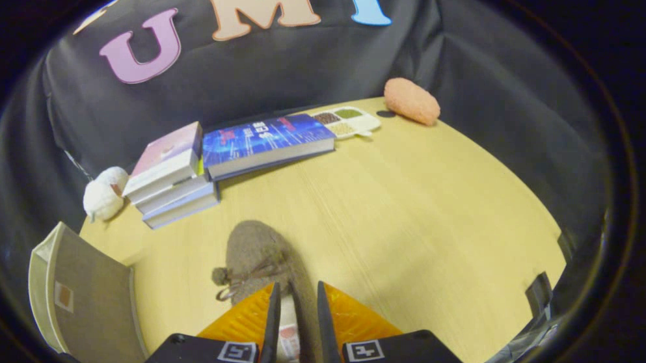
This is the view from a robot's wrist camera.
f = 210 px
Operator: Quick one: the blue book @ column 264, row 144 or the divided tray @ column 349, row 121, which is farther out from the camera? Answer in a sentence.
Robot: As for the divided tray @ column 349, row 121 and the blue book @ column 264, row 144, the farther away is the divided tray.
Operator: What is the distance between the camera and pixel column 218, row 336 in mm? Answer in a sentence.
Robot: The image puts pixel column 218, row 336 at a depth of 62 mm.
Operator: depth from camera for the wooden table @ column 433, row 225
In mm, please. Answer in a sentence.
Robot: The wooden table @ column 433, row 225 is at a depth of 304 mm.
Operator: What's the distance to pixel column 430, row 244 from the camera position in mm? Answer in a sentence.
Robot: From the viewpoint of this photo, pixel column 430, row 244 is 276 mm away.
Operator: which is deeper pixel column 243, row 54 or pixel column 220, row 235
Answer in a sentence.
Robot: Between pixel column 243, row 54 and pixel column 220, row 235, the more distant from the lens is pixel column 243, row 54.
